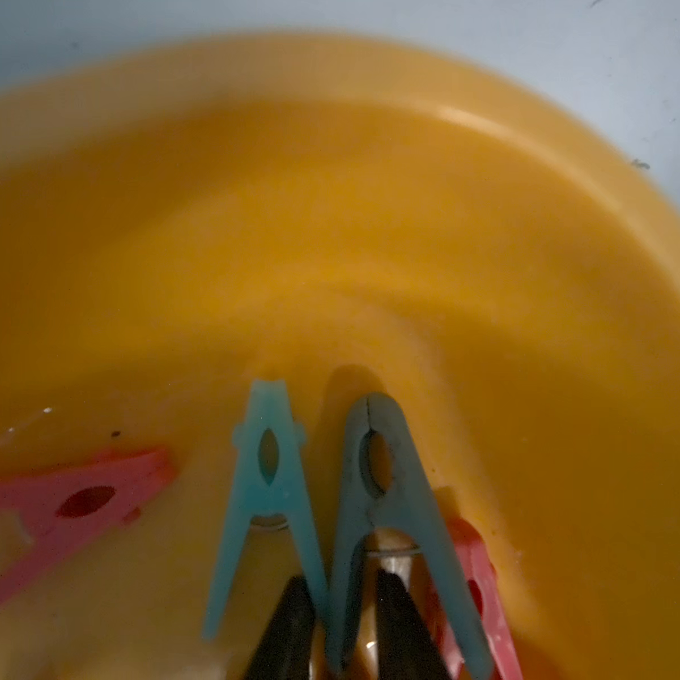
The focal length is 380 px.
### How much lateral travel brings the tool tip in line with the red A-shaped plastic clothespin at 69,504? Tell me briefly.
Should be 5.9 cm left.

